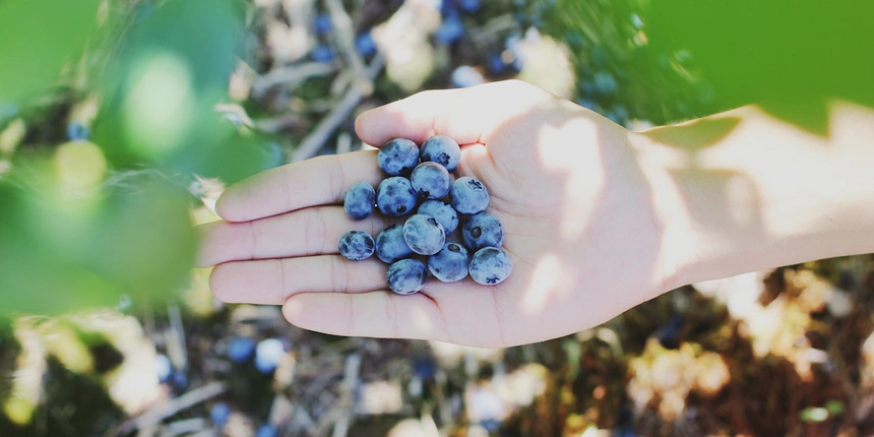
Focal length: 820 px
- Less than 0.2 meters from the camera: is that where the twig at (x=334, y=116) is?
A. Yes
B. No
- B
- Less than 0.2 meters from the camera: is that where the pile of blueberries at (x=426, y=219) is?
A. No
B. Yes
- A
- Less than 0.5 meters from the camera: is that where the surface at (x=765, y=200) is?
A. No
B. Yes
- B
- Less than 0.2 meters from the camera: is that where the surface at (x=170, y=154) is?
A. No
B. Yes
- B
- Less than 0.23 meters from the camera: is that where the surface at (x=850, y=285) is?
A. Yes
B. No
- B
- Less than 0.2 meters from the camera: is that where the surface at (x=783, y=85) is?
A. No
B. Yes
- B
